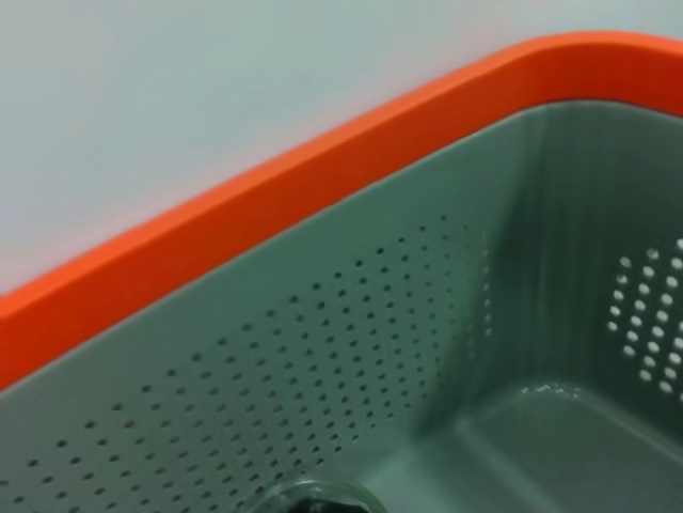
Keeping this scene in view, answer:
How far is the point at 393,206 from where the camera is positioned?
0.787 feet

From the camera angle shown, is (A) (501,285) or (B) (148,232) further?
(A) (501,285)

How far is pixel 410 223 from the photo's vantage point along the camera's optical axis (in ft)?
0.817

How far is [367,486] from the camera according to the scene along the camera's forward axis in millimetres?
316

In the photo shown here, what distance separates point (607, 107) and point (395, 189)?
8.1 cm

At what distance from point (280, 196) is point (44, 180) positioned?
0.229 feet

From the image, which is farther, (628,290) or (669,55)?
(628,290)

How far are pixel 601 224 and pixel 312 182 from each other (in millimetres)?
128

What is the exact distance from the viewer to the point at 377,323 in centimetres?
26.8

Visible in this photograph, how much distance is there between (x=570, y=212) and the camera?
0.270 metres

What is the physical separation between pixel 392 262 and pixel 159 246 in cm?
9.5

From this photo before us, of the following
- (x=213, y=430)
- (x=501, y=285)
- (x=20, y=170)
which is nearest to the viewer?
(x=20, y=170)

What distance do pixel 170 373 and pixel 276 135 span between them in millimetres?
88

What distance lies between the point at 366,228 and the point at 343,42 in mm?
65

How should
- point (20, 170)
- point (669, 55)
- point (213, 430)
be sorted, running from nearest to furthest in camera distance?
point (20, 170) < point (669, 55) < point (213, 430)

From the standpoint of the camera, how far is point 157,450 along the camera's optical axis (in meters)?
0.235

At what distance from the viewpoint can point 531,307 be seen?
309mm

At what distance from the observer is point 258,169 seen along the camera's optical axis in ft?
0.683

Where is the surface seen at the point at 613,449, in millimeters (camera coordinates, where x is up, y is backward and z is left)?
(-90, -312, -132)

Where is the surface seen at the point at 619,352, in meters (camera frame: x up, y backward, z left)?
(-0.043, -0.305, -0.132)

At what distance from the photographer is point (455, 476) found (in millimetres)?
316

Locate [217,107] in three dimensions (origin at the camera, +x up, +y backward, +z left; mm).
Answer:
(46, -196, 35)
